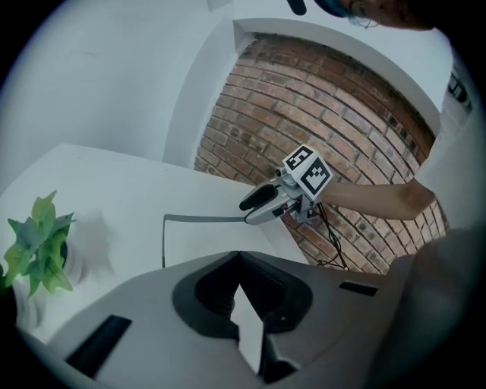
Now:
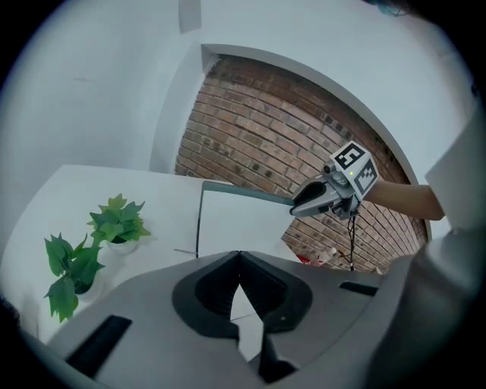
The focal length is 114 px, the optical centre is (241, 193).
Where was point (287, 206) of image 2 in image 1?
moved
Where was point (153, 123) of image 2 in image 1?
[170, 104]
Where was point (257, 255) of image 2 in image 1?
on the gripper
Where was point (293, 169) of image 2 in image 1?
[347, 181]
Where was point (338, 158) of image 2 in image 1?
moved
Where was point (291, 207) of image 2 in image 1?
moved
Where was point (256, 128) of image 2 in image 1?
[302, 118]
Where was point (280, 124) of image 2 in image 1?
[335, 116]
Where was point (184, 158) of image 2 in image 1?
[206, 150]
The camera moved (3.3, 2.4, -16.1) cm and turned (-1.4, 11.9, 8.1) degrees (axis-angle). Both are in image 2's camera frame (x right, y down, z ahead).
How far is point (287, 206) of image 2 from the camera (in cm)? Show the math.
Same point in image 1: it moved, so can't triangulate
Depth by eye ~ 23.2 cm
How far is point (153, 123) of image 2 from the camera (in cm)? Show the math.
Same point in image 1: (170, 104)
Lens distortion: too large to triangulate
Depth by eye ~ 45.1 cm
